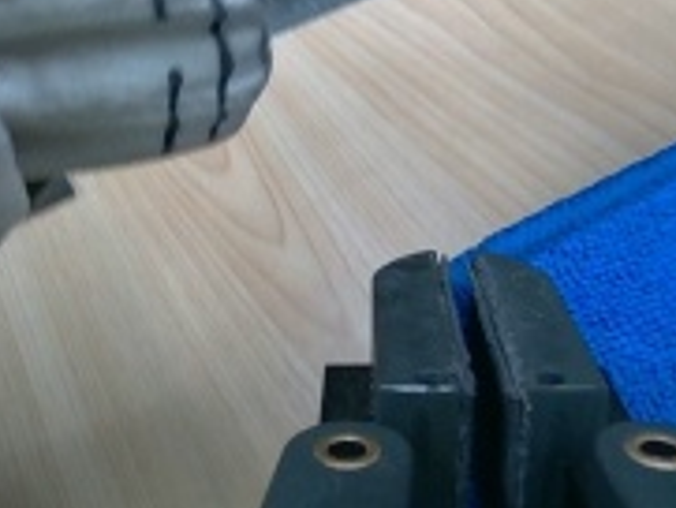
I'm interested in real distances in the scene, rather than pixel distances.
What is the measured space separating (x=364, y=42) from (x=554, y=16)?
0.235 feet

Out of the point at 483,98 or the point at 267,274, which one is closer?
the point at 267,274

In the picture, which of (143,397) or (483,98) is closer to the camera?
(143,397)

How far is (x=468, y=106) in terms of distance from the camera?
10.70 inches

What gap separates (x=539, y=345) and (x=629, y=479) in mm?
20

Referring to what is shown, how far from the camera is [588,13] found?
29.7 centimetres

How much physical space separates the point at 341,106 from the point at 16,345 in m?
0.129

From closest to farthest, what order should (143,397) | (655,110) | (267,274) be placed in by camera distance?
(143,397) < (267,274) < (655,110)

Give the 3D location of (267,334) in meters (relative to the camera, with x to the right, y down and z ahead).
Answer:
(-0.019, 0.022, 0.220)

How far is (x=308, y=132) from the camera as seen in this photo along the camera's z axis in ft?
0.903

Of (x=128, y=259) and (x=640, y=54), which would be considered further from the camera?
(x=640, y=54)

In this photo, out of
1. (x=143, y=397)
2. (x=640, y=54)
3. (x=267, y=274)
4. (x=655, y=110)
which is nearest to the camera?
(x=143, y=397)

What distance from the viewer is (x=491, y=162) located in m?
0.252

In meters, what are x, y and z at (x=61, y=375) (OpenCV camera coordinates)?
(-0.074, 0.033, 0.222)

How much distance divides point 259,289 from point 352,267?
0.089 feet

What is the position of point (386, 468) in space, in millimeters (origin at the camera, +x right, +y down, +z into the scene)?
(4, 18, 67)

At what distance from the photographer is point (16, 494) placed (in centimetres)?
19.9

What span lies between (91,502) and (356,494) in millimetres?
149

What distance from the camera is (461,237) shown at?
23.3 cm

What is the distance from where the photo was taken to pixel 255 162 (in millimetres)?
270

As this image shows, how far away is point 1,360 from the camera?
22.8 centimetres

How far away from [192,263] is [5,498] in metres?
0.080

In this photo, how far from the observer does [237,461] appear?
0.641 feet
